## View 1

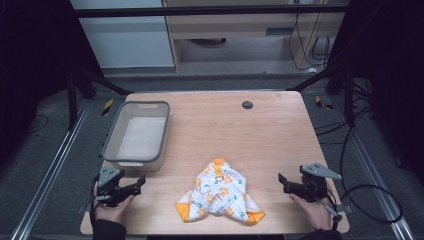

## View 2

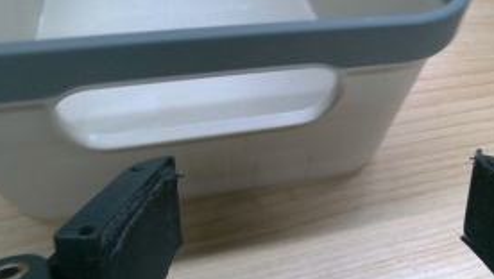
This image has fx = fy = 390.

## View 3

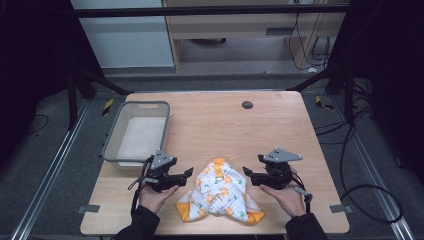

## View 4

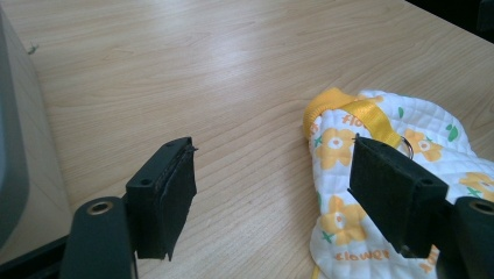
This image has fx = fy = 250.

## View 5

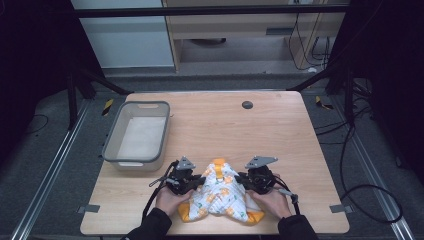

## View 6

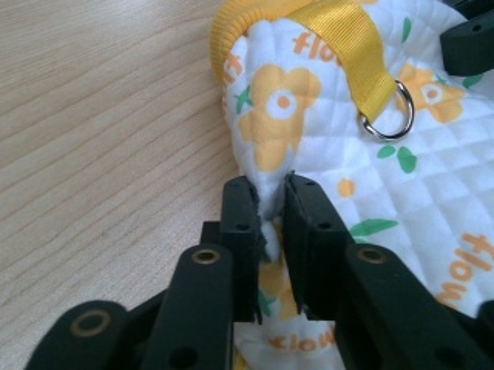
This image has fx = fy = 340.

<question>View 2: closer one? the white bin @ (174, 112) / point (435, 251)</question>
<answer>That's point (435, 251).</answer>
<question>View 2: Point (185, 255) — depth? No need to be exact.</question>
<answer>About 6 inches from the camera.</answer>
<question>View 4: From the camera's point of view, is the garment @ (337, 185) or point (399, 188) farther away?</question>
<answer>The farther one is the garment @ (337, 185).</answer>
